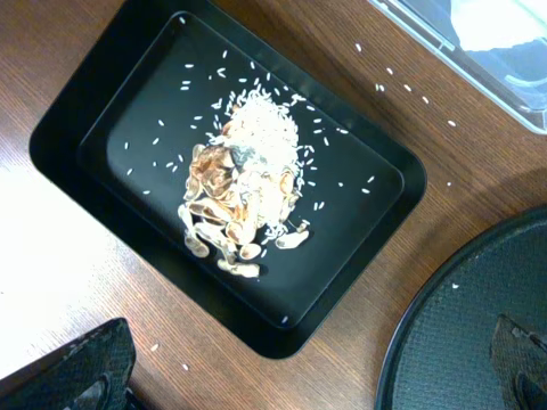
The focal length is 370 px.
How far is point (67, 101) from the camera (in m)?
0.294
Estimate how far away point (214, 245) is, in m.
0.317
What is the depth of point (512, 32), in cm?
28.1
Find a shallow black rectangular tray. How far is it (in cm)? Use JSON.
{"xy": [123, 97], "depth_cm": 32.5}
